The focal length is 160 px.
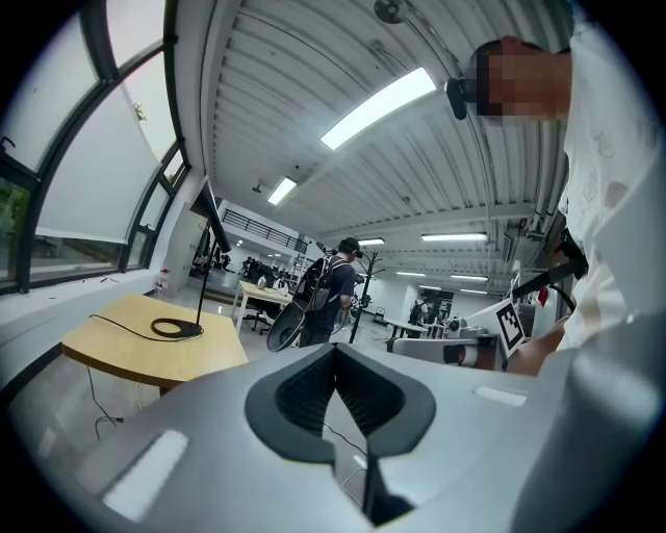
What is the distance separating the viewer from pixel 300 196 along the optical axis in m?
3.296

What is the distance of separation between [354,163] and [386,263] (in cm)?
390.6

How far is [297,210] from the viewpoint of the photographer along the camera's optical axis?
13.280ft

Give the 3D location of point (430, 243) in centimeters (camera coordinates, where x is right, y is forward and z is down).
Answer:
(251.1, 361.0, -59.7)

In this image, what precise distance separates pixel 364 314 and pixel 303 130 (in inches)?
209.71

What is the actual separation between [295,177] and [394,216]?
2.093 metres

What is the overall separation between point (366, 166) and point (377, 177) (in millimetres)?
259

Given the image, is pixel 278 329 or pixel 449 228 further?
pixel 449 228

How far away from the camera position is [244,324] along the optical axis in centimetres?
253.0

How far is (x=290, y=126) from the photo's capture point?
1.568 metres

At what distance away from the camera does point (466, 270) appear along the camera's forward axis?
154.68 inches

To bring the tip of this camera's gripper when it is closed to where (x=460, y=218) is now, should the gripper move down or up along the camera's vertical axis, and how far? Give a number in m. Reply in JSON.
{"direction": "up", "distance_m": 0.837}

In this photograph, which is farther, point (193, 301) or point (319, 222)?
point (319, 222)

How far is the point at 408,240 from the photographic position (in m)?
3.897

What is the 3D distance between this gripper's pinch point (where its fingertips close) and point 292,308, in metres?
1.295

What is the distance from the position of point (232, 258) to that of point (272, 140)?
4.379m

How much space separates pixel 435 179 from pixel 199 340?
9.075 feet

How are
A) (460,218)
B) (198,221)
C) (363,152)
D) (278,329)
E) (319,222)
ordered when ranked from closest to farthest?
1. (278,329)
2. (363,152)
3. (460,218)
4. (198,221)
5. (319,222)

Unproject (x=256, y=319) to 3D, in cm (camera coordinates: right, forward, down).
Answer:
(-134.2, 259.4, 94.4)

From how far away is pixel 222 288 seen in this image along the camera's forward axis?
3496 mm

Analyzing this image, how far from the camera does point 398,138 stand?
55.58 inches

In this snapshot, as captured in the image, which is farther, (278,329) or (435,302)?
(435,302)

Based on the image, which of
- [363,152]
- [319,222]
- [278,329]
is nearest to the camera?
[278,329]

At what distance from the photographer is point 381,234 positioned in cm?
405.8

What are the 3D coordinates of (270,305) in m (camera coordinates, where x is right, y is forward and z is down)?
(-1.049, 2.552, 0.668)

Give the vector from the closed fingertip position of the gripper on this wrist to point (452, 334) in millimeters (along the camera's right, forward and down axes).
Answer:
(172, 81, 49)

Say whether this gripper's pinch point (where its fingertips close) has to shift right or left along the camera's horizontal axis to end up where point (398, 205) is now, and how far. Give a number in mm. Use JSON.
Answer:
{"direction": "right", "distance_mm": 1208}
